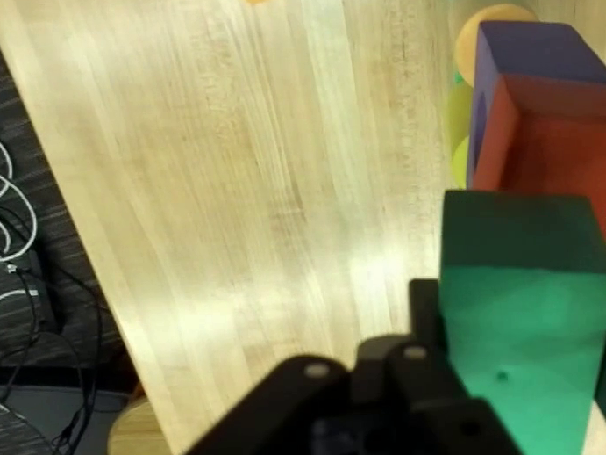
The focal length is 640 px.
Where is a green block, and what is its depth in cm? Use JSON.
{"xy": [525, 275], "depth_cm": 13.9}
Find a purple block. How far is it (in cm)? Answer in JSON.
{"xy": [533, 48], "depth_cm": 22.5}
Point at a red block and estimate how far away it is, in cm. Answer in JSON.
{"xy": [565, 145], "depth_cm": 16.8}
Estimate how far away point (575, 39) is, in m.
0.238
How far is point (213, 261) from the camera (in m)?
0.510
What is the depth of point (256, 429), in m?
0.100
